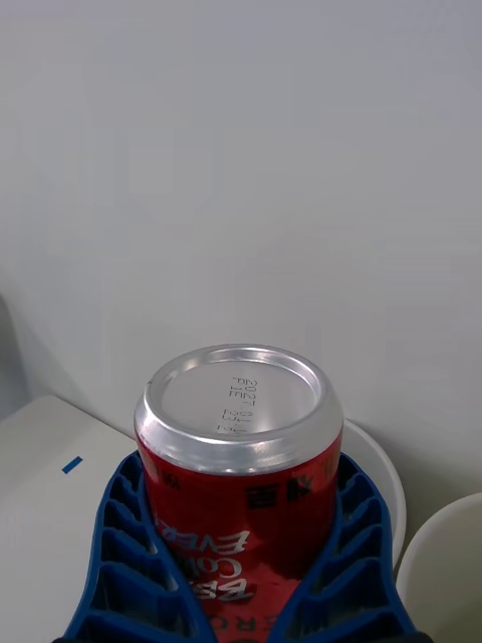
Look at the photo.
### Give the depth of the surface at (x=316, y=281) relative to the camera. I need it in centimeters.
around 33.0 cm

### Give the depth of the surface at (x=131, y=404) relative to the camera. I need it in centimeters.
around 68.1 cm

### Give the depth of the surface at (x=397, y=356) relative to the camera. I need it in centimeters.
around 31.9 cm

### Give the depth of the surface at (x=449, y=282) relative to the camera. I need it in centimeters.
around 26.5 cm

### Give the depth of the surface at (x=391, y=159) relative to the camera. I need it in centimeters.
around 25.0 cm

### Give the depth of the surface at (x=423, y=451) relative to the camera. I need it in centimeters.
around 35.1 cm

### How far from the camera would you say the surface at (x=352, y=207) is? I need it in centimeters.
around 28.0 cm

